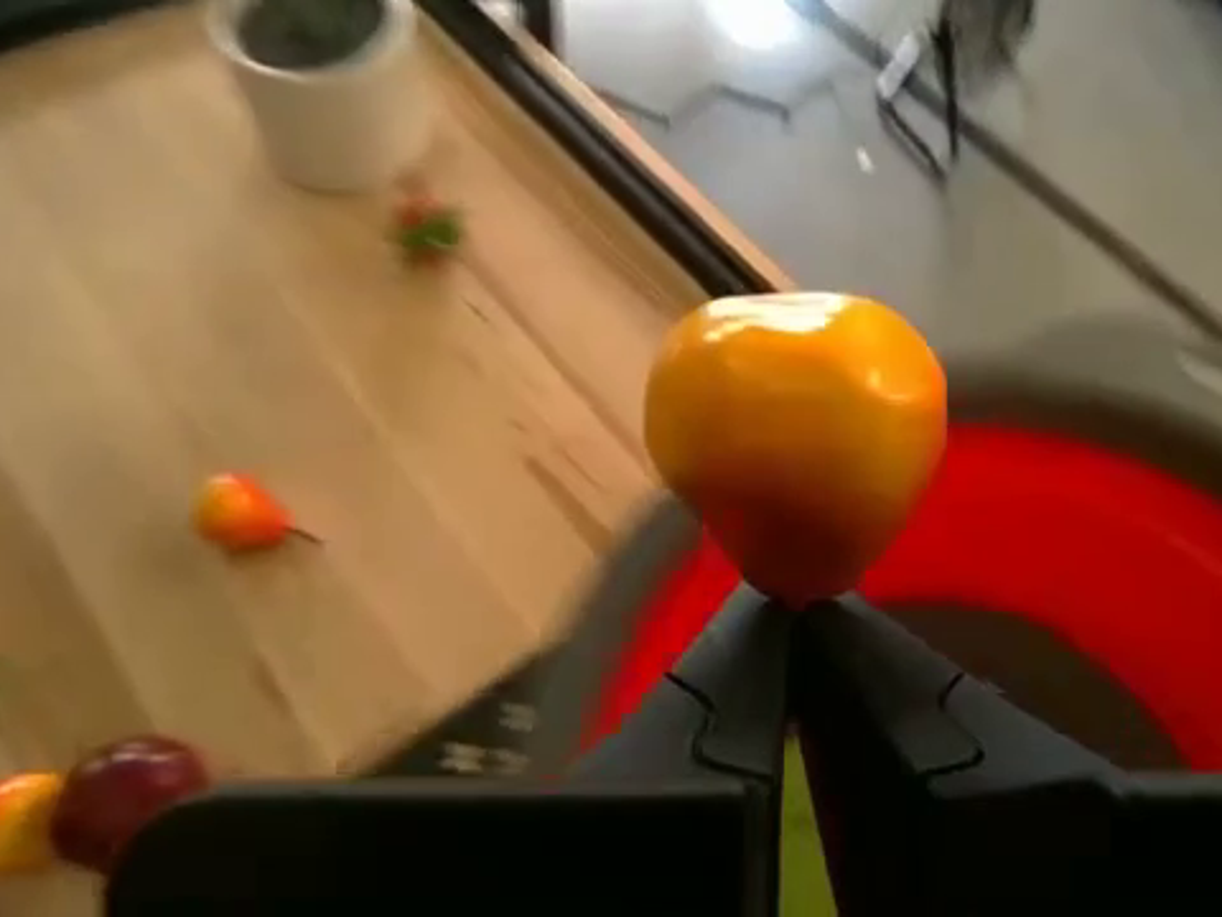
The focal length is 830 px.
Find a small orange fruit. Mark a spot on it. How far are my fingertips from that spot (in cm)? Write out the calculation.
Where the fingertips would meet: at (798, 598), depth ≈ 10.9 cm
Small orange fruit: at (795, 436), depth ≈ 7.8 cm
Ahead = object depth − fingertip depth = 7.8 − 10.9 = -3.1 cm
Right of the fingertips ≈ -0.3 cm
Down from the fingertips ≈ -2.0 cm
Total distance = √(ahead² + right² + down²) = √((-3.1)² + (-0.3)² + (-2.0)²) = 3.7 cm
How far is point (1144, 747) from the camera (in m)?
0.204
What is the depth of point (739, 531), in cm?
8.5
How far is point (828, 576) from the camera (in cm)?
8.8
